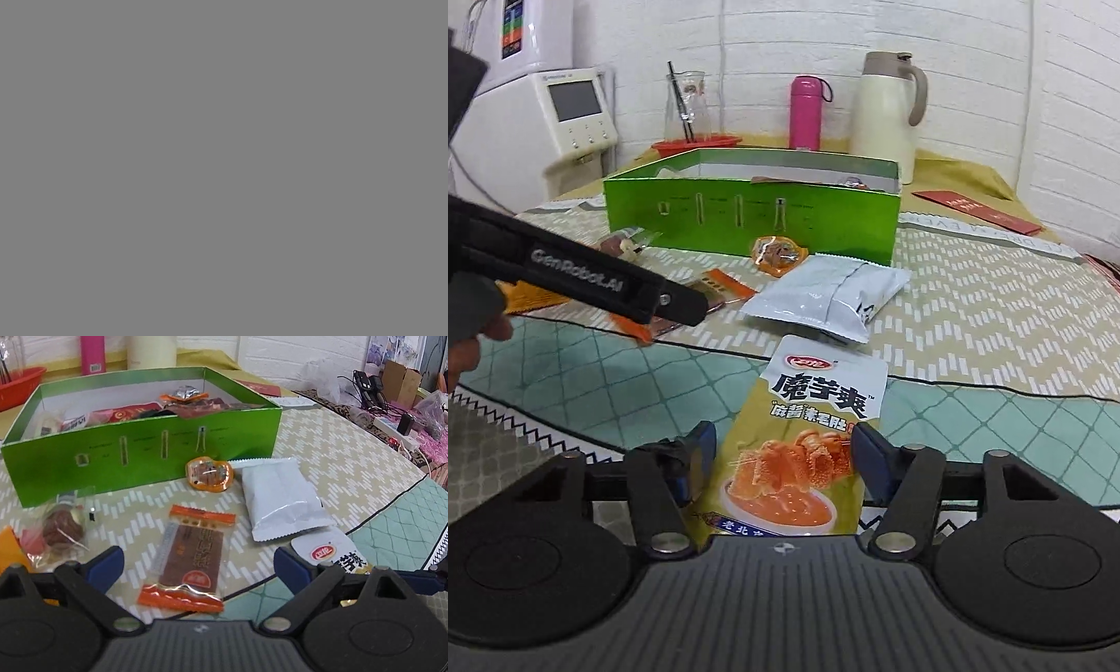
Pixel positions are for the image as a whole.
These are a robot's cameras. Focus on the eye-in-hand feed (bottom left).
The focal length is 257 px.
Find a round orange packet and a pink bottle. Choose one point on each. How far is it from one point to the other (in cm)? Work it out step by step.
Round orange packet: at (209, 474), depth ≈ 24.6 cm
Pink bottle: at (92, 342), depth ≈ 51.2 cm
Gap across the image ≈ 44.2 cm
Depth gap = 51.2 − 24.6 = 26.6 cm
Total distance = √(gap across the image² + depth gap²) = √(44.2² + 26.6²) = 51.6 cm
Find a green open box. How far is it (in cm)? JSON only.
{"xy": [141, 451], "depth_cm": 22.2}
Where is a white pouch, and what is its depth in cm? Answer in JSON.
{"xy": [285, 496], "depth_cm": 21.1}
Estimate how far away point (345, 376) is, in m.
0.897
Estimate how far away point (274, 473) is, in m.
0.236
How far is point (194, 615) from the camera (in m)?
0.149
